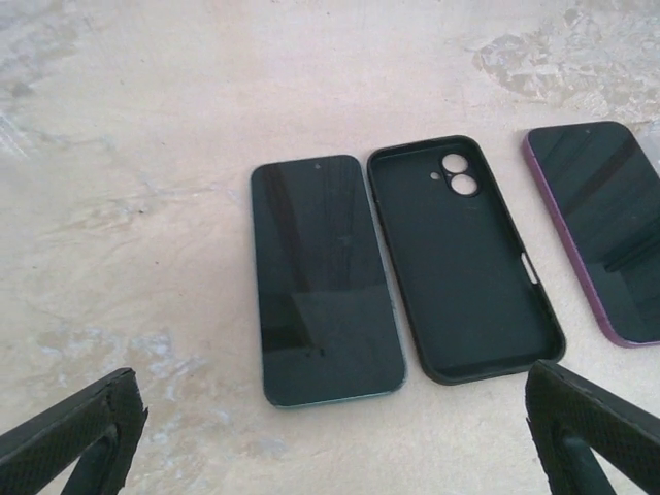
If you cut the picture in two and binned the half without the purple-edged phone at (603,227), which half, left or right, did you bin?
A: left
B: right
A

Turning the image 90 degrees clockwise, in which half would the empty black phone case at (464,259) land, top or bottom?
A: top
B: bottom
B

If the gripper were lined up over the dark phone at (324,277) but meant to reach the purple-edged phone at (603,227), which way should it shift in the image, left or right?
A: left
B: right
B

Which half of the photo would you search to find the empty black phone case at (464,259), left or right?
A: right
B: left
A

